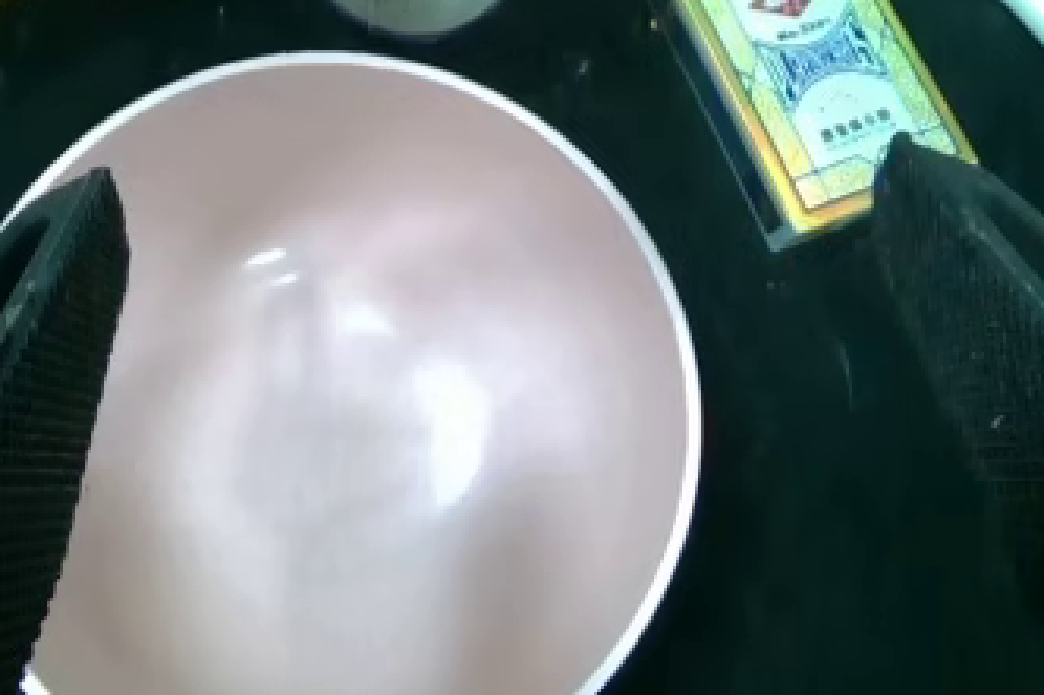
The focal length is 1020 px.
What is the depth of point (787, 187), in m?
0.279
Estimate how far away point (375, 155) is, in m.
0.244
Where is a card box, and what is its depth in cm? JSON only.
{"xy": [809, 61], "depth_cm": 29.2}
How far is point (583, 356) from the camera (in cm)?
23.9
